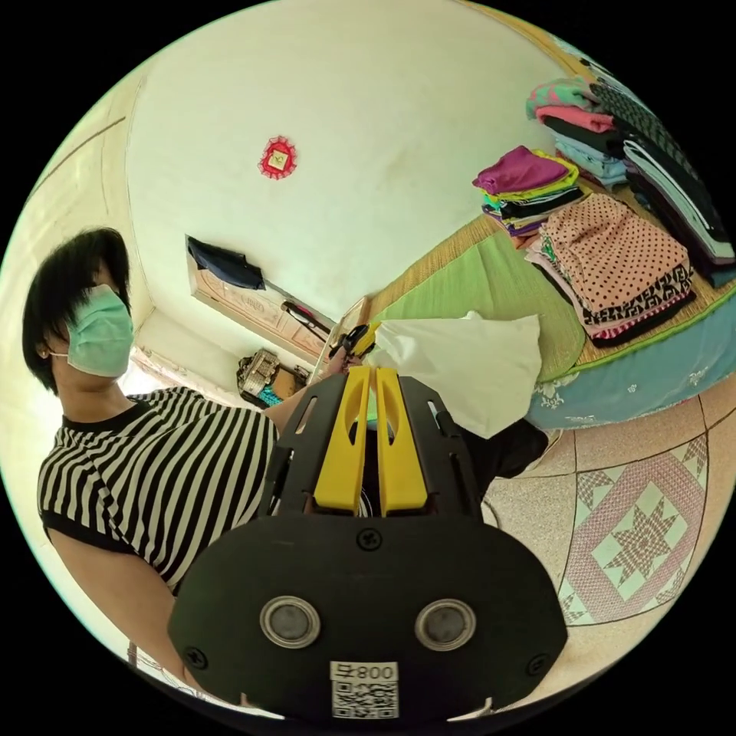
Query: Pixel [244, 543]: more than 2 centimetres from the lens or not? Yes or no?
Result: yes
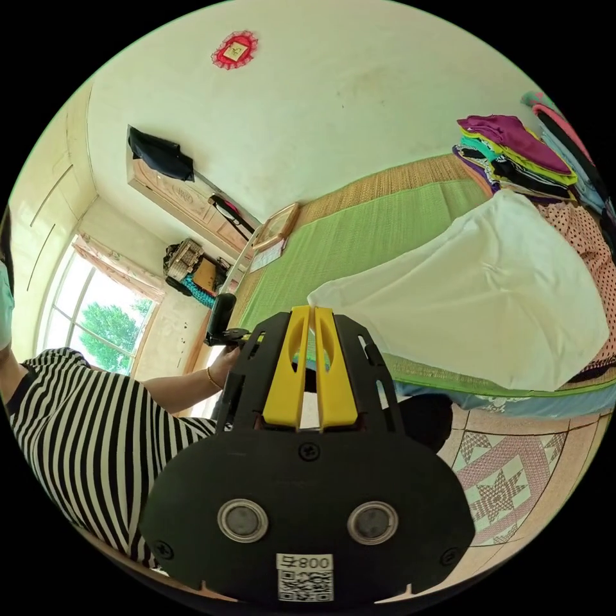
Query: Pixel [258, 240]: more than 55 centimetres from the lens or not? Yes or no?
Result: yes
